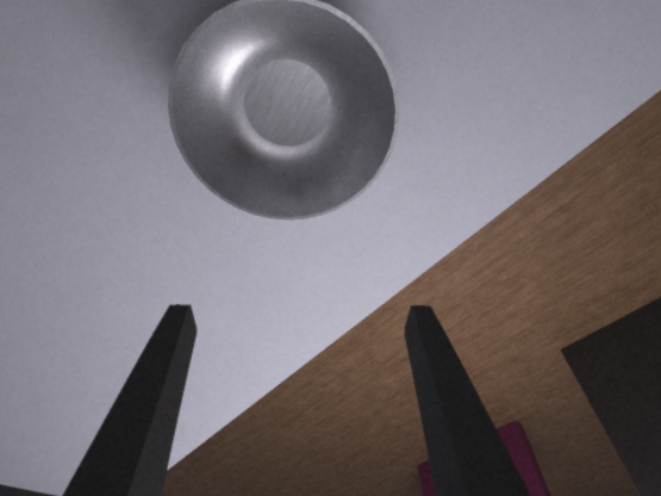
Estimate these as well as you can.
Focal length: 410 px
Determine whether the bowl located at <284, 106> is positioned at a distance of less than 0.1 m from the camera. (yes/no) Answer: no
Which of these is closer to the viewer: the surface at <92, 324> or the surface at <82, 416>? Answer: the surface at <92, 324>
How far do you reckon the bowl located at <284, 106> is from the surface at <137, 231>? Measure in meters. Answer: 0.192 m
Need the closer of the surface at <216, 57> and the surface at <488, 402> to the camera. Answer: the surface at <216, 57>
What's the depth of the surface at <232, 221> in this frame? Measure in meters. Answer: 0.388 m
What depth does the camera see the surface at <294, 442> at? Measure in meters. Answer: 2.576 m
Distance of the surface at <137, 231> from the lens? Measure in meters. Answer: 0.391 m
